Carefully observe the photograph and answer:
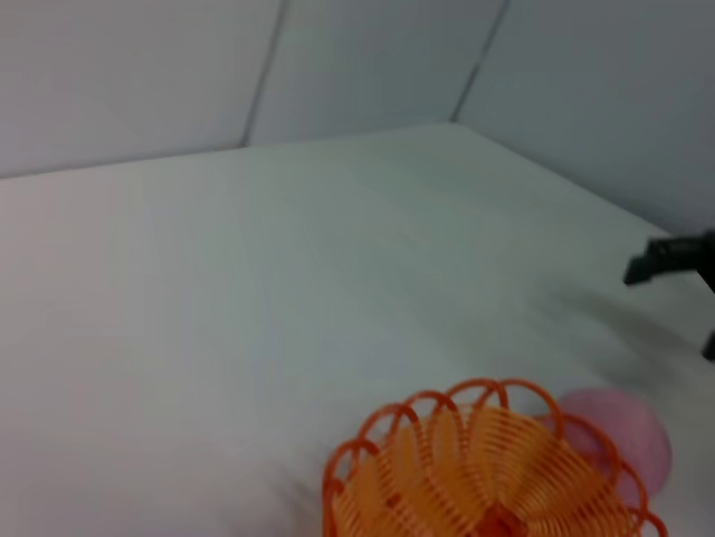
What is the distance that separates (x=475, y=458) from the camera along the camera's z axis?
0.318 metres

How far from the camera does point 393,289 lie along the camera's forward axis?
0.467 metres

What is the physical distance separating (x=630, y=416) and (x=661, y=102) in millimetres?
521

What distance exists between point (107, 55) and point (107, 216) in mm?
101

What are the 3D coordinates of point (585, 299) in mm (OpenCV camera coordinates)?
(189, 22, 550)

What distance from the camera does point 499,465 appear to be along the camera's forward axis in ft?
1.042

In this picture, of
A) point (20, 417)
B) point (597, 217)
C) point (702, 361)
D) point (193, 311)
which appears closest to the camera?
point (20, 417)

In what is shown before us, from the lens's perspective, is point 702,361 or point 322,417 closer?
point 322,417

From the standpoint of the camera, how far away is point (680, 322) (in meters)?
0.569

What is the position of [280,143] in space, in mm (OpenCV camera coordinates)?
(-63, -116, 620)

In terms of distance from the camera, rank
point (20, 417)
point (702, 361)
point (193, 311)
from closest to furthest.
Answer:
1. point (20, 417)
2. point (193, 311)
3. point (702, 361)

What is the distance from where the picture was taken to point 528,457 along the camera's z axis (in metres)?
0.318

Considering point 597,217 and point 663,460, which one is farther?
point 597,217

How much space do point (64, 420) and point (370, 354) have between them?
16.9 centimetres

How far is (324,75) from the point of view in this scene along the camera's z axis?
0.612 metres

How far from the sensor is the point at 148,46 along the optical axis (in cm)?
44.8

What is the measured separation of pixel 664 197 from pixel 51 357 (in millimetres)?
669

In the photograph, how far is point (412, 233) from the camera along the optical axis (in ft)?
1.803

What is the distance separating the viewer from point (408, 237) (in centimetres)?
54.1

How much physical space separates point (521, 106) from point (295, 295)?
50.6cm

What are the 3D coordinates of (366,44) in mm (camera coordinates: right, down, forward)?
(16, -211, 634)

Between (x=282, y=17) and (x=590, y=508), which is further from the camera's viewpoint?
(x=282, y=17)

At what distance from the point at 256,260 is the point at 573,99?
0.502m
